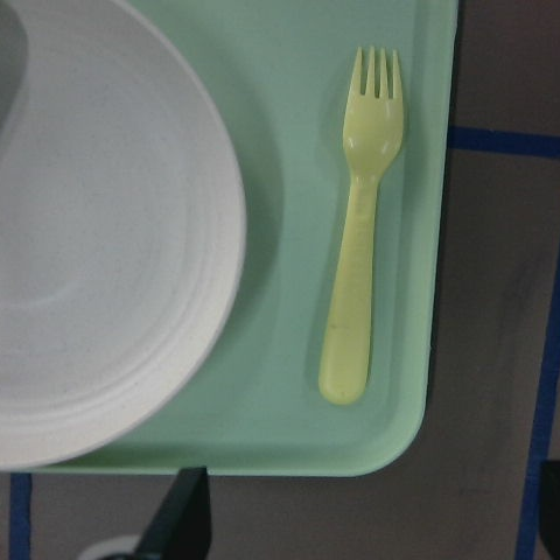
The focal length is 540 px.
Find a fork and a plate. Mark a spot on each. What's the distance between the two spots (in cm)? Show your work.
Fork: pixel (372, 121), depth ≈ 22.9 cm
Plate: pixel (111, 251), depth ≈ 23.5 cm
Offset across the image ≈ 12.5 cm
Depth offset = 23.5 - 22.9 = 0.6 cm
Total distance = √(offset across the image² + depth offset²) = √(12.5² + 0.6²) = 12.5 cm
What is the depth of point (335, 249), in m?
0.24
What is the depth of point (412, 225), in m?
0.24
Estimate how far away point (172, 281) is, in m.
0.24
